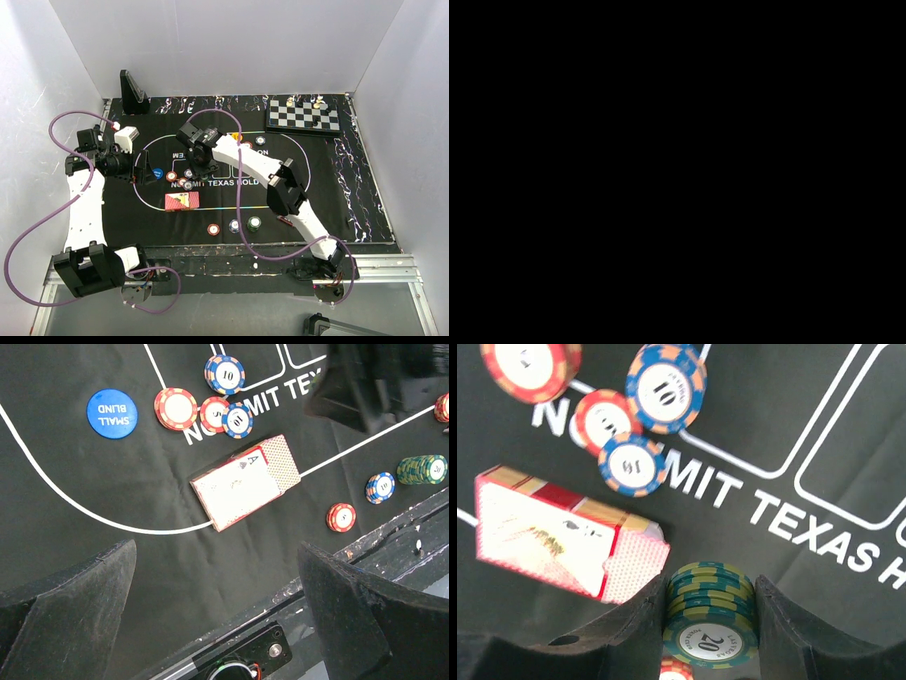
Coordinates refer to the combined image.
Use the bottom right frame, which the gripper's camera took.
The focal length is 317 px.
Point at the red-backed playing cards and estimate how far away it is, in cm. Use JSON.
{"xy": [560, 537], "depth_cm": 20.3}
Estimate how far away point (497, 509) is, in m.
0.196
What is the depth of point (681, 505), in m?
0.209
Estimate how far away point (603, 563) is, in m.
0.212
